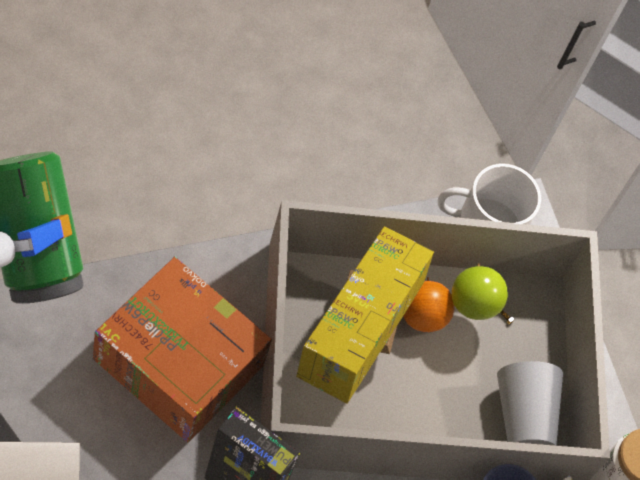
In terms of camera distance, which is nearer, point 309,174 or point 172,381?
point 172,381

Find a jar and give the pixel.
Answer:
[31, 208]

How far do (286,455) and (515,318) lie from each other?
0.444 meters

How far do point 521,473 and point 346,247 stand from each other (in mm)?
371

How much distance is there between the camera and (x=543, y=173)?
328.5 cm

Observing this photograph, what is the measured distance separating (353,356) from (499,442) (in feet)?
0.657

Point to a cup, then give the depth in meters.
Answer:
[531,401], 1.945 meters

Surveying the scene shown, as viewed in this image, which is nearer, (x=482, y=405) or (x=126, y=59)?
(x=482, y=405)

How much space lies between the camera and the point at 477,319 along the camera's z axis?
2004 mm

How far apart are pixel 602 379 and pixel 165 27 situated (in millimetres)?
1643

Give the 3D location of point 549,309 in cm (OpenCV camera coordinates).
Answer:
(29.9, 9.0, 209.2)

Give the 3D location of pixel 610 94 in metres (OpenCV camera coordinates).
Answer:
(0.614, -0.307, 3.395)

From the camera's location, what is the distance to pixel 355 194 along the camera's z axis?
3194 mm

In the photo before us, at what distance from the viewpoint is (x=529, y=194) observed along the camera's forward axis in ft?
6.857

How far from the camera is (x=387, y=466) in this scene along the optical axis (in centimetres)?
192.9

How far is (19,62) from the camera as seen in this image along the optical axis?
3.214 meters

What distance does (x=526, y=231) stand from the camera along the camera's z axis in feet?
6.575

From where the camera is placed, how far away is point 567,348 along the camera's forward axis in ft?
6.775
